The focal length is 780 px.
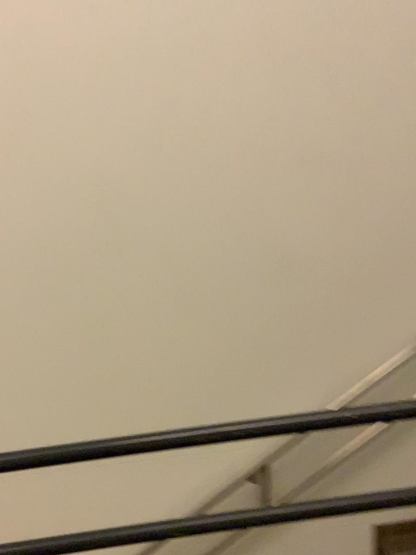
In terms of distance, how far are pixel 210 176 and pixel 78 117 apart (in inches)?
17.4

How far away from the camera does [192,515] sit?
2088 millimetres

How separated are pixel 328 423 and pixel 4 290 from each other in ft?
4.64

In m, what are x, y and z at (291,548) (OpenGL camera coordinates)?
(0.34, -1.08, -3.09)

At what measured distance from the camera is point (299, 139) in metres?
2.45

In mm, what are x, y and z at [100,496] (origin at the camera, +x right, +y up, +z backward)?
(-382, -778, -2712)

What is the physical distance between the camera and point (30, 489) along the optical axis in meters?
2.71

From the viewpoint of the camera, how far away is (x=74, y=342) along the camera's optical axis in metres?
2.54

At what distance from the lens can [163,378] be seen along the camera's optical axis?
2.64 metres

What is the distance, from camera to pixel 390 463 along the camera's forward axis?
260 centimetres

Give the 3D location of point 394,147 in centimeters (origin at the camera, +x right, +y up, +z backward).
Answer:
(58, 41, -251)

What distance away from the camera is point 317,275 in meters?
2.61

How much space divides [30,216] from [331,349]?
44.3 inches

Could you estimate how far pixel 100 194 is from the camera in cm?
239

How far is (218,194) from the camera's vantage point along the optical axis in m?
2.46

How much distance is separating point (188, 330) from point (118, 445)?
1.35 m
